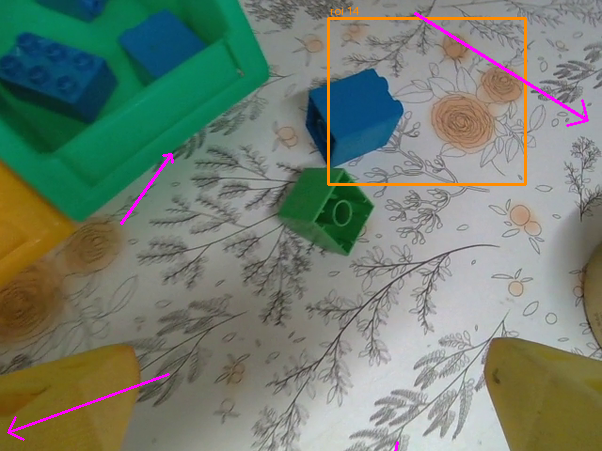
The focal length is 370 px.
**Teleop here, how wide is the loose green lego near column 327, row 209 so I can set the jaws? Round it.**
4 cm.

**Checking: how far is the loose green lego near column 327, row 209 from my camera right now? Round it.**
18 cm.

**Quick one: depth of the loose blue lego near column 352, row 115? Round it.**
18 cm.

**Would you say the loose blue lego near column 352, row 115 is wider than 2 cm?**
Yes.

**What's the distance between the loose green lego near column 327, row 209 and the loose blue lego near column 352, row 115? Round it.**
5 cm.

